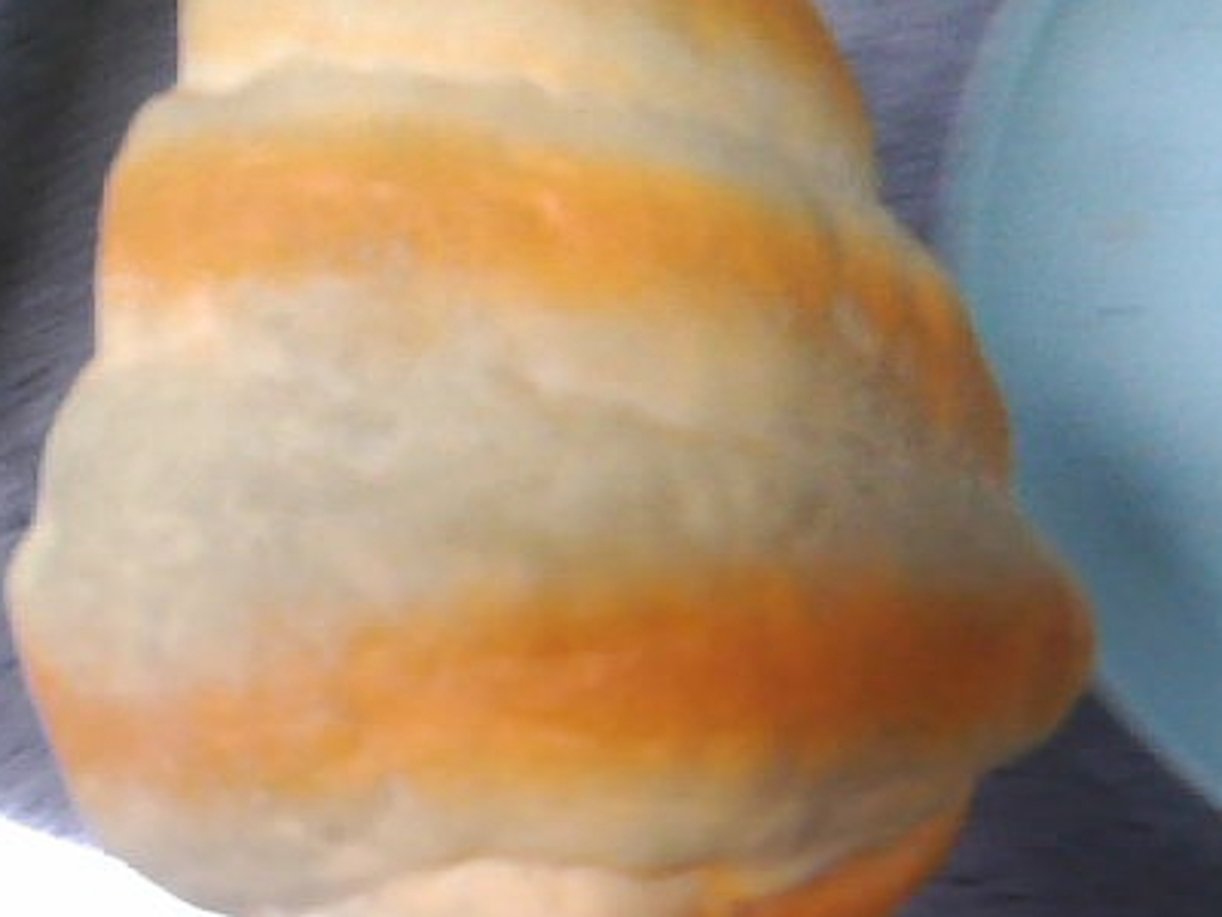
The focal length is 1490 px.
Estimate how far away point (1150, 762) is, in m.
0.262
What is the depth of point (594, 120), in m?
0.109
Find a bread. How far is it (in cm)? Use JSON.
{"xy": [545, 609], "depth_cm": 9.8}
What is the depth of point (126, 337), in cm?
10.9
